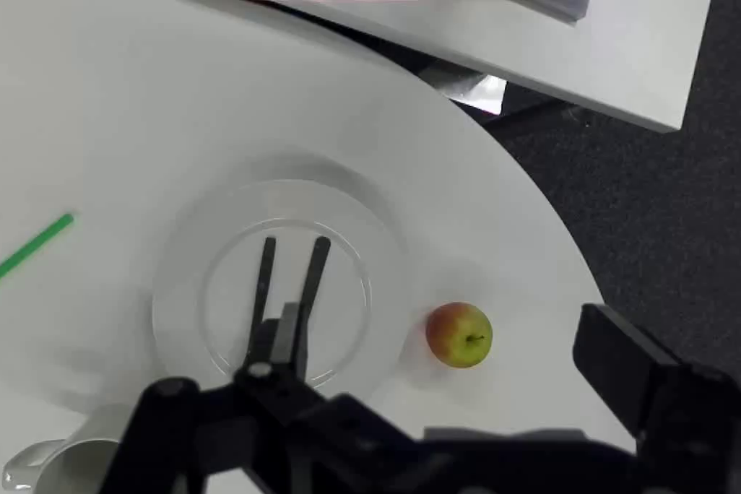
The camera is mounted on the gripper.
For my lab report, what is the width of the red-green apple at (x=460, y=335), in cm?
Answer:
7 cm
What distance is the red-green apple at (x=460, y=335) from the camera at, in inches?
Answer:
20 in
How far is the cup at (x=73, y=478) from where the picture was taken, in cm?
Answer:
41 cm
